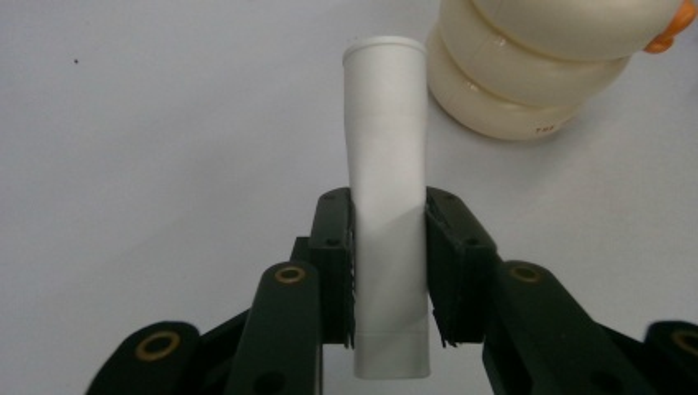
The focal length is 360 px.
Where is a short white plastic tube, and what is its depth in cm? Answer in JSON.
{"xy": [384, 61], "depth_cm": 7.9}
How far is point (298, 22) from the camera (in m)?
0.247
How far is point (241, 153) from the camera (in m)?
0.201
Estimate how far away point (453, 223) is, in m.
0.073
